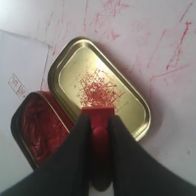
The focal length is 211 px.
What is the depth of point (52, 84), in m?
0.265
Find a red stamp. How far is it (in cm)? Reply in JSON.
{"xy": [98, 115], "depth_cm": 11.6}
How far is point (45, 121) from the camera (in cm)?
26.7
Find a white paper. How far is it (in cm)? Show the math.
Position in the image: (17, 76)
Edge pixels: (5, 134), (25, 36)
Apparent span = √((25 - 5)² + (134 - 36)²) = 100 px
Real span ≈ 14.8 cm
Distance = focal length · real span / apparent span = 211 · 14.8 / 100 = 31.2 cm
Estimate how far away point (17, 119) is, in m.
0.283
